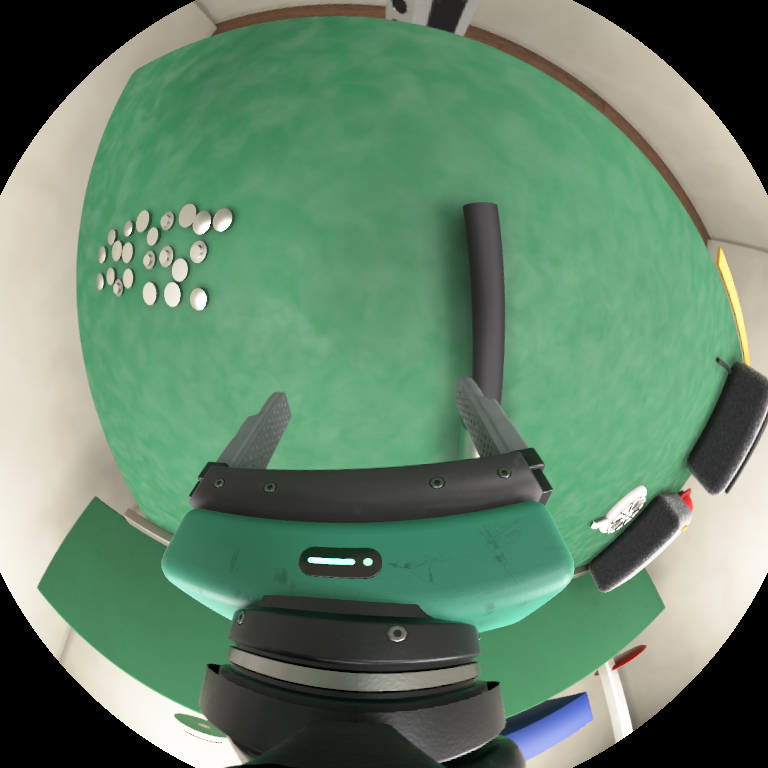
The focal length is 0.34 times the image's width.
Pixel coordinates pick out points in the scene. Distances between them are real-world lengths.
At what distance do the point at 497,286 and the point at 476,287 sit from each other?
1.9cm

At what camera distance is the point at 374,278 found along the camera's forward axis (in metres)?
0.230

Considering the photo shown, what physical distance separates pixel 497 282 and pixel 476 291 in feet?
0.068

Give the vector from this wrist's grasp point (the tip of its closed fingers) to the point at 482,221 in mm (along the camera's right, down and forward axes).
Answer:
(90, -144, 9)

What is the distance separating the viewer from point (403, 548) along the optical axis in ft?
0.164

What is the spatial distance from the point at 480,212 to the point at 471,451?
0.236 metres

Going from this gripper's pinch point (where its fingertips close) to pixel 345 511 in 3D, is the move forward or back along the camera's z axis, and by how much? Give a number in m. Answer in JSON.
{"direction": "back", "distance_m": 0.102}

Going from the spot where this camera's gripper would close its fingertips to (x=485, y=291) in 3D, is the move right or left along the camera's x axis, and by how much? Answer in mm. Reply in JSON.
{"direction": "right", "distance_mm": 96}

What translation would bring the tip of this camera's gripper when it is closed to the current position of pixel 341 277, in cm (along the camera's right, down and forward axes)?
(-3.1, -11.0, 6.4)

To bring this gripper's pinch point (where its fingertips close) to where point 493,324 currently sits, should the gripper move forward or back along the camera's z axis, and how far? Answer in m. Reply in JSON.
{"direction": "forward", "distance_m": 0.045}

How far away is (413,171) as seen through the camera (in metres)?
0.183

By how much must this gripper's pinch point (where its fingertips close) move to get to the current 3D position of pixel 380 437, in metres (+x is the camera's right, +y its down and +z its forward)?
(0.005, 0.056, 0.144)

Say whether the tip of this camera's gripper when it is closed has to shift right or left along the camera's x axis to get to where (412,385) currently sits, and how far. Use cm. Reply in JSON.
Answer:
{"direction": "right", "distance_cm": 4.0}

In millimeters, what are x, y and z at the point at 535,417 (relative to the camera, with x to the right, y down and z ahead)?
(203, 45, 303)

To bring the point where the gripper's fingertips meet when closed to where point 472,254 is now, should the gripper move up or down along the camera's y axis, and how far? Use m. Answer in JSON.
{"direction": "up", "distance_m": 0.120}

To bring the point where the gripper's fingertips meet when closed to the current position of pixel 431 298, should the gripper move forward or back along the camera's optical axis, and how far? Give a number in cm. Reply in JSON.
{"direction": "forward", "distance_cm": 7.4}

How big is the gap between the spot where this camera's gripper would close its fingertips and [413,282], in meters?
0.131

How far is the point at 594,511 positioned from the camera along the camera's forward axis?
1.454 ft

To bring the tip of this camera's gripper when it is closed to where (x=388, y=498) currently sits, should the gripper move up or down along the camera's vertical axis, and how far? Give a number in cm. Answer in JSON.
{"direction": "down", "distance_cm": 2.2}

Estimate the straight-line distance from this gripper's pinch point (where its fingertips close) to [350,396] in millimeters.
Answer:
123
